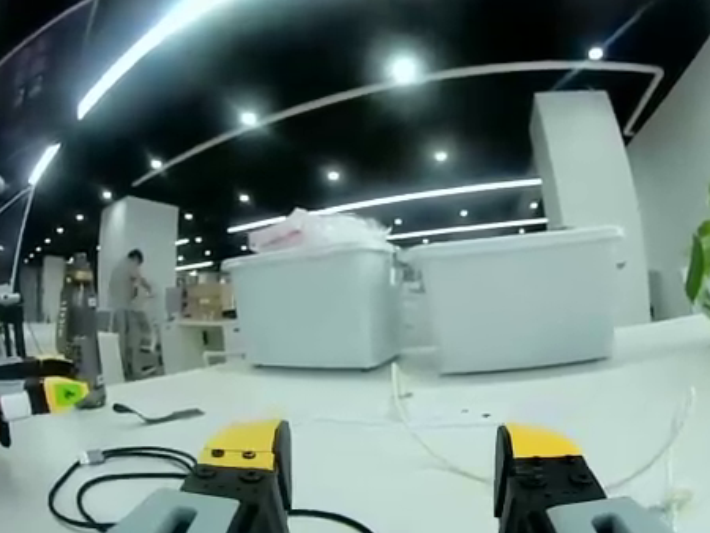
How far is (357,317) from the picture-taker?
0.689 metres

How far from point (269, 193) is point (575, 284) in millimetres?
5197

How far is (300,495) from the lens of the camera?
0.715ft

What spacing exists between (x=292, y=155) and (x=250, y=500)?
14.667 ft

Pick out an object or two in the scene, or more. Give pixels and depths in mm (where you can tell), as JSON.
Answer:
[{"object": "white cable", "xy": [442, 459]}, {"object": "strap", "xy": [172, 415], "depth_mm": 406}]

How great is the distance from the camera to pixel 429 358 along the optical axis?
2.574ft

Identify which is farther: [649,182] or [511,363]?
[649,182]

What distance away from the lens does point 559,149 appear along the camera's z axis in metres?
2.314

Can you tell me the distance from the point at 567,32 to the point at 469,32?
83.9 cm

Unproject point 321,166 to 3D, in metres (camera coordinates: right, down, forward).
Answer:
(-0.495, -1.390, 4.501)

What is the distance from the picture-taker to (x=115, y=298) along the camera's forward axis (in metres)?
3.831

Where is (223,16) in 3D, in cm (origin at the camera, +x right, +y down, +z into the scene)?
(-111.6, -192.6, 191.7)

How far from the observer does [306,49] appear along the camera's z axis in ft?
7.840

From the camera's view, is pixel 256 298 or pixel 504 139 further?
pixel 504 139

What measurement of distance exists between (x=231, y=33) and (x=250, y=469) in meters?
3.005

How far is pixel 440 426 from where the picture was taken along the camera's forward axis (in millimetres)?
343

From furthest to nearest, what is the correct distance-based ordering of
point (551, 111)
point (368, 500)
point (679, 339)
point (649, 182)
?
point (649, 182) → point (551, 111) → point (679, 339) → point (368, 500)

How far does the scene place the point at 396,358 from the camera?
2.707ft
